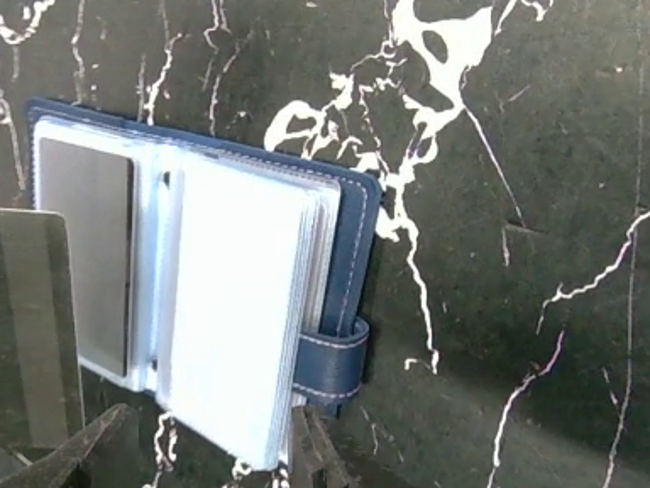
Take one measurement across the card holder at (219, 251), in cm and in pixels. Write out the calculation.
Actual size ≈ 9.8 cm
Edge pixels: (158, 401), (219, 140)
Size in the image = √((219 − 158)² + (401 − 140)²) = 268 px
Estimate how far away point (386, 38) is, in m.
0.177
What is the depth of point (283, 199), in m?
0.191
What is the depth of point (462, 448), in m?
0.196
